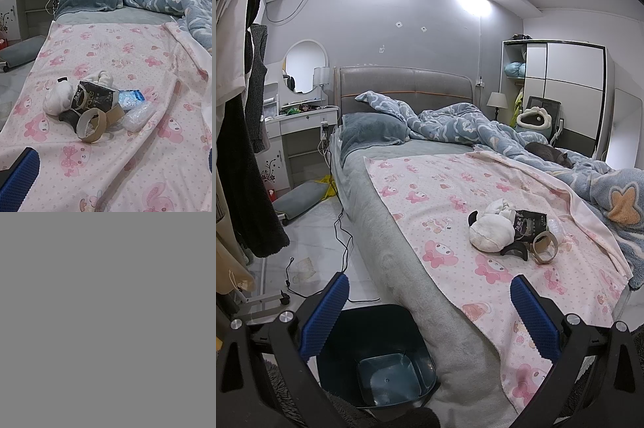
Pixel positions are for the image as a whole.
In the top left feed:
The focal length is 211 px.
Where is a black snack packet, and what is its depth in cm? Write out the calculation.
Position in the image: (95, 100)
Edge pixels: (73, 97), (119, 97)
Size in the image = 119 - 73 = 46 px
Real size ≈ 8.0 cm
Distance from the camera = focal length · real size / size in the image = 211 · 8.0 / 46 = 36.7 cm
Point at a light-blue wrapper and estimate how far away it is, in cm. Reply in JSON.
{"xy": [131, 98], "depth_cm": 40.8}
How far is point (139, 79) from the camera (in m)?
0.495
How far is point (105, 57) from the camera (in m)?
0.593
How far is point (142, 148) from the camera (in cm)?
31.4
